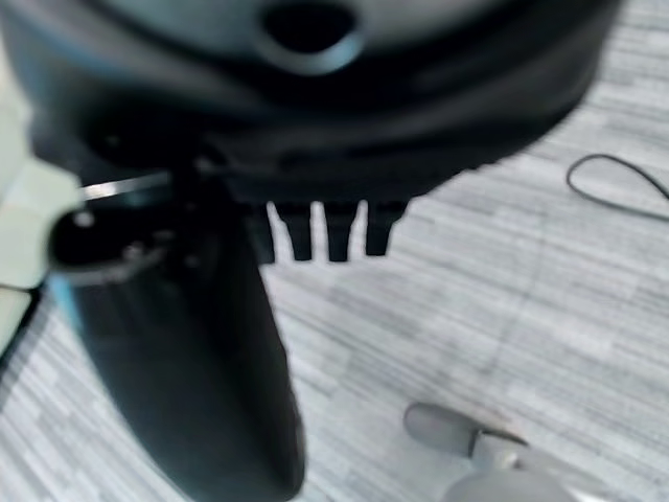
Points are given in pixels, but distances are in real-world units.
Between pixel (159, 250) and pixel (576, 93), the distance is 9.1 cm.
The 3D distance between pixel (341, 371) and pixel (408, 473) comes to 20.8 cm.
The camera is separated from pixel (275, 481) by 10.0 cm.
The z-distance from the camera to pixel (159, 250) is 6.3 cm.
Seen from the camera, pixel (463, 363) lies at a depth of 58.6 cm.
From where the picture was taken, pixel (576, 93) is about 6.5 cm away.
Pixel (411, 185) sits 7.4 cm from the camera.
